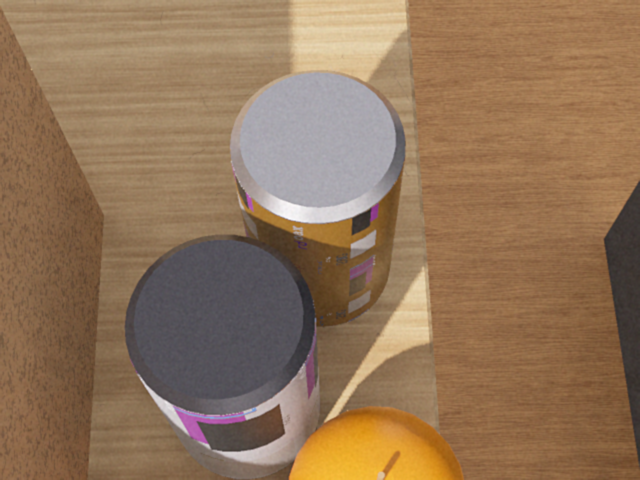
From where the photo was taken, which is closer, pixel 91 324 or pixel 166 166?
pixel 91 324

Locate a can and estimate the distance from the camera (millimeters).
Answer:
(228, 352), 326 millimeters

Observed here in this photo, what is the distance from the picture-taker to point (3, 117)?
0.333 metres

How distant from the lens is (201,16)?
534mm

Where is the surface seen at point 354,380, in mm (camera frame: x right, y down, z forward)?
(16, 65, 447)

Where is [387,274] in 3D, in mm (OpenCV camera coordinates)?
(31, 16, 450)

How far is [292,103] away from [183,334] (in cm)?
9.8

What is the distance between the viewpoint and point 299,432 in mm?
395

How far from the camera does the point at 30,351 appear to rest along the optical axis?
353mm

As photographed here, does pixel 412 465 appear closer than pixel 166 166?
Yes

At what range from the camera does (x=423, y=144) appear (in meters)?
1.348

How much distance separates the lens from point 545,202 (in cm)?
130.8

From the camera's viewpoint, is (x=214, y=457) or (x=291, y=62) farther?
(x=291, y=62)

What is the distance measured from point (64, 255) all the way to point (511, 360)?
2.935 ft

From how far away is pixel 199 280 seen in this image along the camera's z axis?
0.337 m

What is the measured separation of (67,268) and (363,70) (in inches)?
7.78

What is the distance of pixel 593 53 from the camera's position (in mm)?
1406

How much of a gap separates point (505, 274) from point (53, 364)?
0.949m
